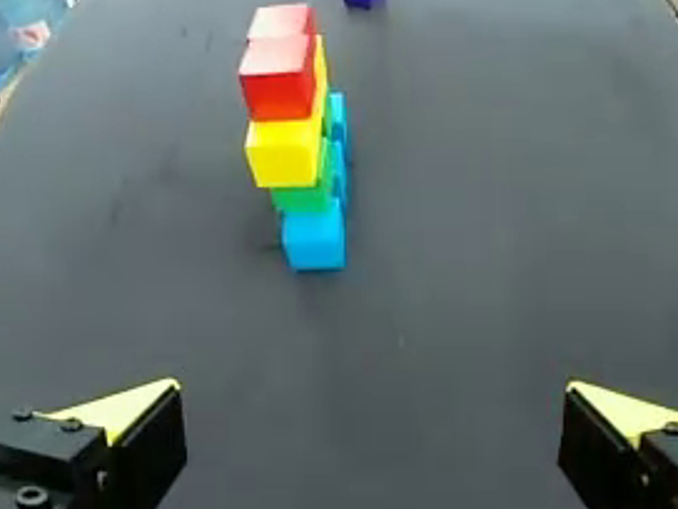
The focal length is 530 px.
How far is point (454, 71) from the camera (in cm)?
41.2
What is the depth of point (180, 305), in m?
0.29
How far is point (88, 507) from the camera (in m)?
0.06
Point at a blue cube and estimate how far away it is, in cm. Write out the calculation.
Pixel: (310, 235)
Edge pixels: (282, 235), (345, 235)
Size in pixels = 345 - 282 = 63 px
Real size ≈ 3.4 cm
Depth = focal length · real size / size in pixels = 530 · 3.4 / 63 = 28.6 cm
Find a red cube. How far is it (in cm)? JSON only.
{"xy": [277, 63], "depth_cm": 23.4}
